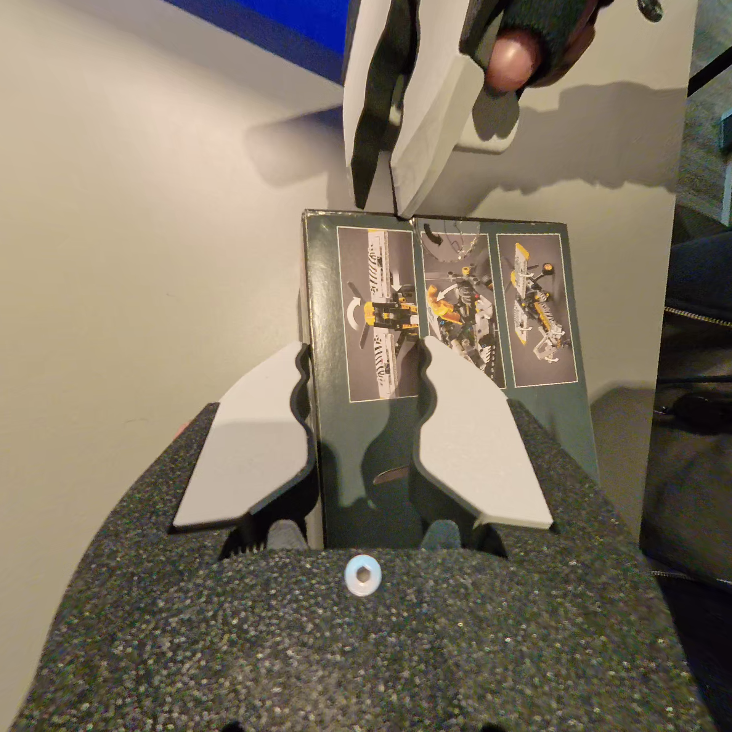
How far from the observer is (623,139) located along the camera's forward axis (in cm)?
30.8

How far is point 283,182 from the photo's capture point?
0.745ft

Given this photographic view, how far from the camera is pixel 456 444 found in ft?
0.257

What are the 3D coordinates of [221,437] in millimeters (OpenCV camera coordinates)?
(-38, 19, 80)

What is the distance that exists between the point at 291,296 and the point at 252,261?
3.6 cm

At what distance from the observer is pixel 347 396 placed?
5.23 inches

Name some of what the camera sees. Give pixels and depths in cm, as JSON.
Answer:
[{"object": "blue strip", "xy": [285, 31], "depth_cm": 23.7}, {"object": "table", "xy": [138, 237], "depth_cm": 20.2}, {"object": "box", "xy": [447, 317], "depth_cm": 14.8}]

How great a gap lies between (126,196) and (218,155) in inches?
2.63

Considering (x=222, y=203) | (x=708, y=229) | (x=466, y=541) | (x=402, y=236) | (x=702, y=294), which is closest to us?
(x=466, y=541)

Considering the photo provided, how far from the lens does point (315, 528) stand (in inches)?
7.62

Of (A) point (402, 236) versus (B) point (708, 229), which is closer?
(A) point (402, 236)

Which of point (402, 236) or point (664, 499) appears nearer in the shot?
point (402, 236)

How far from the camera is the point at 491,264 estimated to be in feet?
0.510

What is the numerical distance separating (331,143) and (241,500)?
0.266 metres

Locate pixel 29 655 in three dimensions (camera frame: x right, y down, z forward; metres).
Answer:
(-0.186, 0.160, 0.170)

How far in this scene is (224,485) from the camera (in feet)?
0.223

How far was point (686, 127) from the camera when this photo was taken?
1.532m

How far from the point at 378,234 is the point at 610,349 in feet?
0.860
